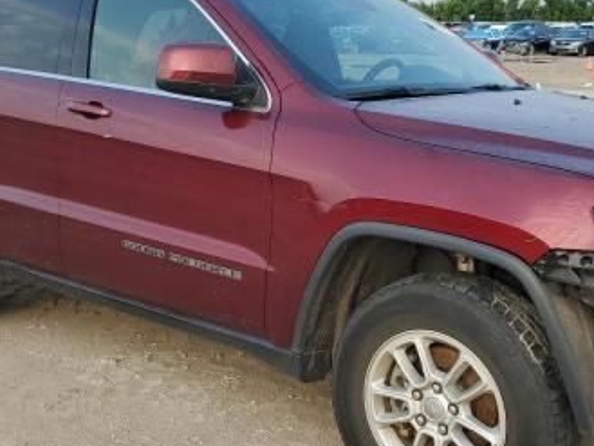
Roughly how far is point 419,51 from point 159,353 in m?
1.91

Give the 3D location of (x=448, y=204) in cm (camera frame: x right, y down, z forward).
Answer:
(47, -6, 308)

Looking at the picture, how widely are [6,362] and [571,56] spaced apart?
45.6m

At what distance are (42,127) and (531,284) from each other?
239 centimetres

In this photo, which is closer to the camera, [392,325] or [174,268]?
[392,325]

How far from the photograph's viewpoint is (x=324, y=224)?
11.2 ft

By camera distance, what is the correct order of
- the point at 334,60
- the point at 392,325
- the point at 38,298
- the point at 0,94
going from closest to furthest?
the point at 392,325 < the point at 334,60 < the point at 0,94 < the point at 38,298

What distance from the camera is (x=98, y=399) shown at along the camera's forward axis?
4.31m

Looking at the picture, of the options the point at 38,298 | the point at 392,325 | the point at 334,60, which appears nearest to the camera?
the point at 392,325

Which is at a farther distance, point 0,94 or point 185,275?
point 0,94

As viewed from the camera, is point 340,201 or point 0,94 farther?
point 0,94

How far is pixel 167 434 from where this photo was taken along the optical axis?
3978mm

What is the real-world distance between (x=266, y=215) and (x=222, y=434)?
982 millimetres

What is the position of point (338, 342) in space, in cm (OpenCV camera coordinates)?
(14, 41, 347)

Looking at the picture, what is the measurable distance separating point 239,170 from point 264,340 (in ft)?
2.07

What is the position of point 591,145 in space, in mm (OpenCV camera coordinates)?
(914, -241, 3096)

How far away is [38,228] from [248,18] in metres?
1.41

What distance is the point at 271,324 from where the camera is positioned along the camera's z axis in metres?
3.64

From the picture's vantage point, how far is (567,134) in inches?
127

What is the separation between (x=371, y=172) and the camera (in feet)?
10.7

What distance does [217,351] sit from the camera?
4912 mm

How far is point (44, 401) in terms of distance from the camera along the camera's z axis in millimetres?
4288

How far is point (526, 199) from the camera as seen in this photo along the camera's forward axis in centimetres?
294
